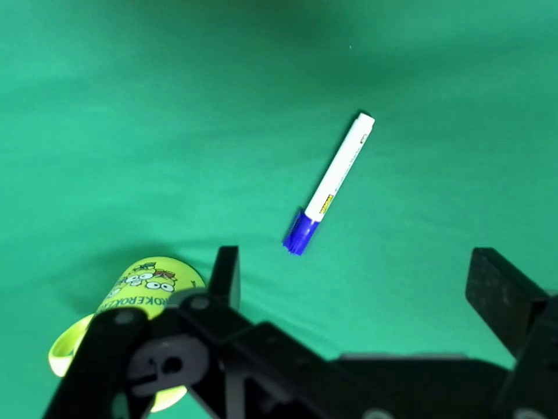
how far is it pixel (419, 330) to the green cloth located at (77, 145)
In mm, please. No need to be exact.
Roughly 355 mm
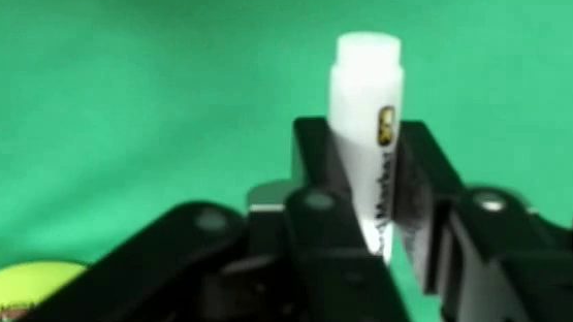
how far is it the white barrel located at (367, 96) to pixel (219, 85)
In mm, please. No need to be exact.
Roughly 105 mm
